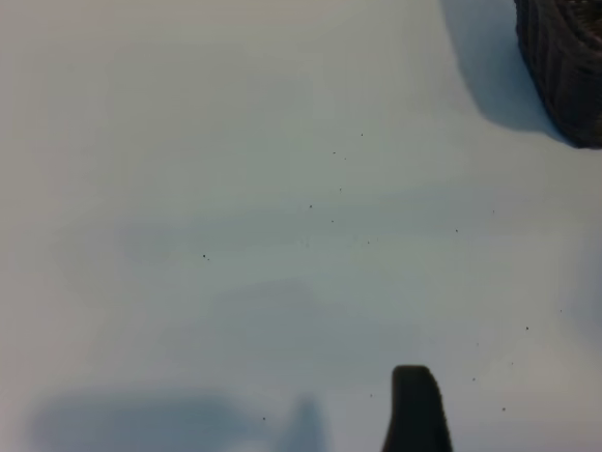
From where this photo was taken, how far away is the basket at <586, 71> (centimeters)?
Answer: 32.3 cm
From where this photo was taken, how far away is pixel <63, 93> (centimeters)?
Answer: 40.7 cm
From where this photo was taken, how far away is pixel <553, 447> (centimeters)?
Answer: 27.6 cm
